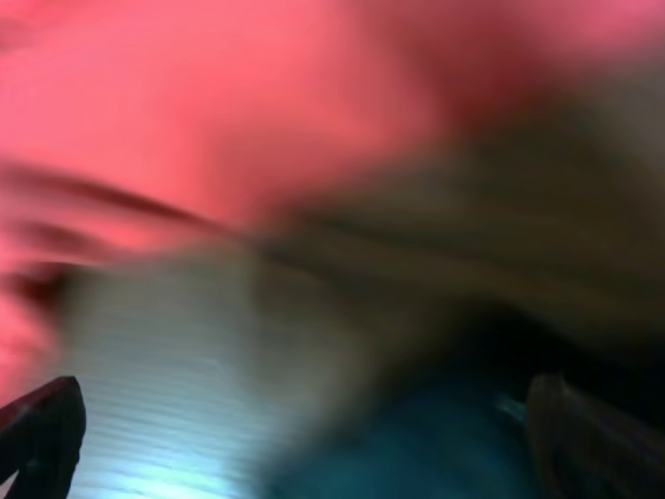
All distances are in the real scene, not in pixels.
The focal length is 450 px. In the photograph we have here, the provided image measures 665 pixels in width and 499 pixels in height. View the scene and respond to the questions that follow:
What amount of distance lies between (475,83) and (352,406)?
14.3 cm

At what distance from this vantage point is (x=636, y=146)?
0.636ft

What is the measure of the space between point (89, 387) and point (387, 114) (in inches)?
6.40

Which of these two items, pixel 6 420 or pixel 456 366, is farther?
pixel 456 366

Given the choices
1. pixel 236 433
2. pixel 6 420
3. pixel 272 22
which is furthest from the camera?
pixel 272 22

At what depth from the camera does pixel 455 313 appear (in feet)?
0.59

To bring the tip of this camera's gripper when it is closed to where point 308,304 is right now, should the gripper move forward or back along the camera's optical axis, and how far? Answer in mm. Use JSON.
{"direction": "forward", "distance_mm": 82}

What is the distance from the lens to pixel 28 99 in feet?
0.61

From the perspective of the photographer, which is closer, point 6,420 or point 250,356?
point 6,420

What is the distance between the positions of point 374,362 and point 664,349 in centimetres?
11.1

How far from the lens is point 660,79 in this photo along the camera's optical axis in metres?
0.20

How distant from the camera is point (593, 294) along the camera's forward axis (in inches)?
7.19

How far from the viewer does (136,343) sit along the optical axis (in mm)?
171

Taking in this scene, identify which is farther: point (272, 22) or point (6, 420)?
point (272, 22)

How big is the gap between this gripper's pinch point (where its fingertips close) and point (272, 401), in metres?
0.08

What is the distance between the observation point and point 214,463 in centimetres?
16.5

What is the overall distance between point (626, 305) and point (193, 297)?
170 millimetres

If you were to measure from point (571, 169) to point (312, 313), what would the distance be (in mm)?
122

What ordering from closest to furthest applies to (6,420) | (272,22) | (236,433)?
1. (6,420)
2. (236,433)
3. (272,22)

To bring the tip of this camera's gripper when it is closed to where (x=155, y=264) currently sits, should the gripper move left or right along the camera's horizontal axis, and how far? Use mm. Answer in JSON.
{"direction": "left", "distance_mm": 64}

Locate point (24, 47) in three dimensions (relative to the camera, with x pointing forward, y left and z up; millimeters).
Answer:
(189, 137, 90)

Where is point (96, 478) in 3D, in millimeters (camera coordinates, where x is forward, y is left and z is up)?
(162, 89, -86)

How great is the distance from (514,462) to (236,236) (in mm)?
136

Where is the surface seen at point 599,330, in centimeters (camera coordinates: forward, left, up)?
(18.0, -10.3, -3.1)

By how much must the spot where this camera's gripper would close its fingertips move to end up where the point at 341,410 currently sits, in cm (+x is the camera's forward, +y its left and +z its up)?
(7.6, -1.0, -2.7)

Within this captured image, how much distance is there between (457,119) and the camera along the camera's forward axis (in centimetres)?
19.2

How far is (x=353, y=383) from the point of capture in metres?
0.17
